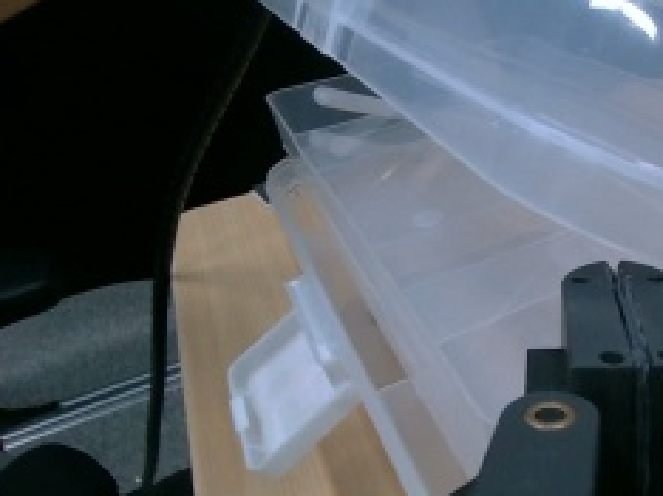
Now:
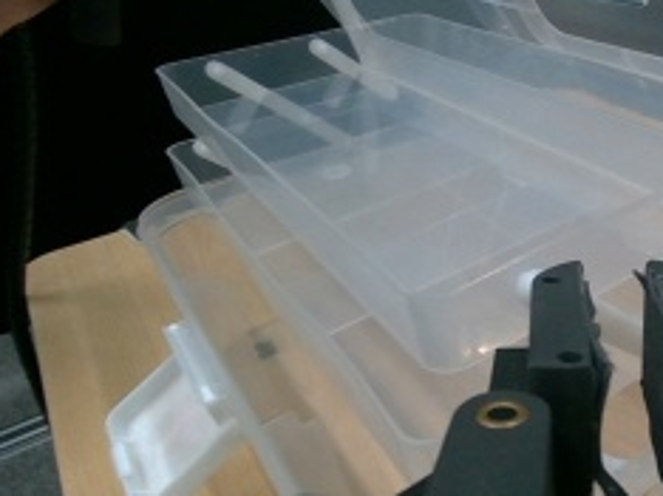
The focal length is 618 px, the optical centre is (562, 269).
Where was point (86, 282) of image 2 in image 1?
[218, 239]
